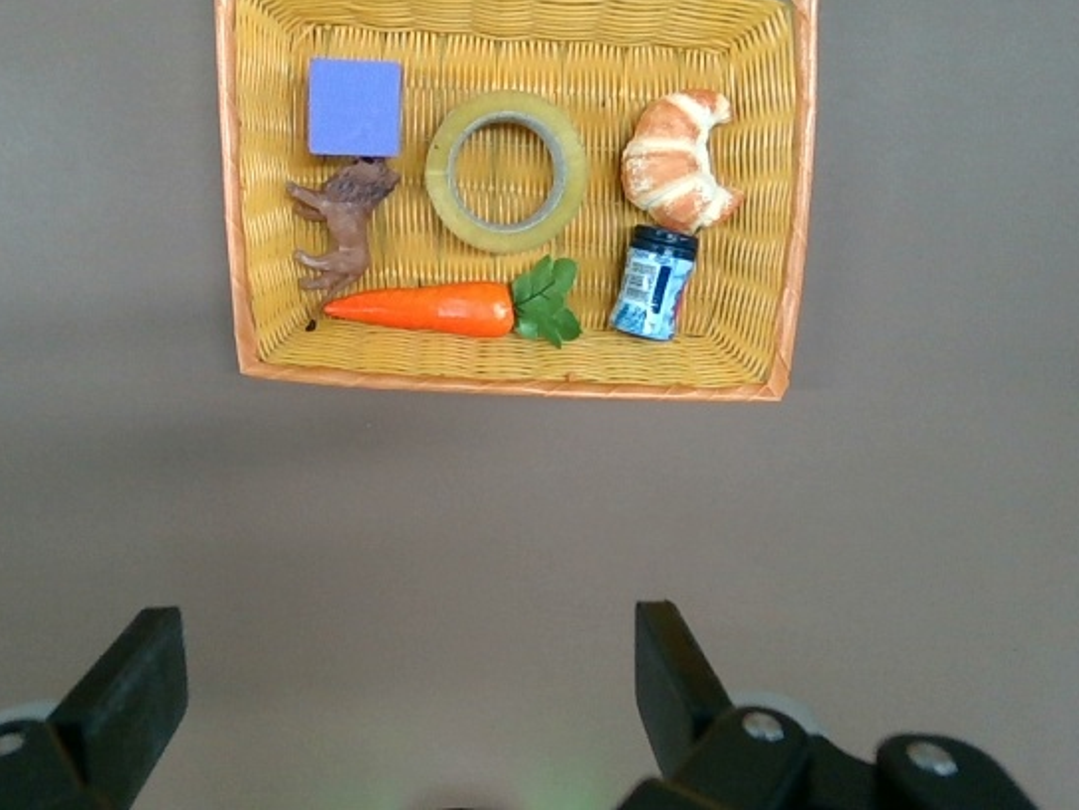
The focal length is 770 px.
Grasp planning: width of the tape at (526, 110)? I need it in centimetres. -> 11 cm
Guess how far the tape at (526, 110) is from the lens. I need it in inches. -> 21 in
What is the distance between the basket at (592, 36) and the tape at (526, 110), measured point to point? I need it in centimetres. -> 8 cm
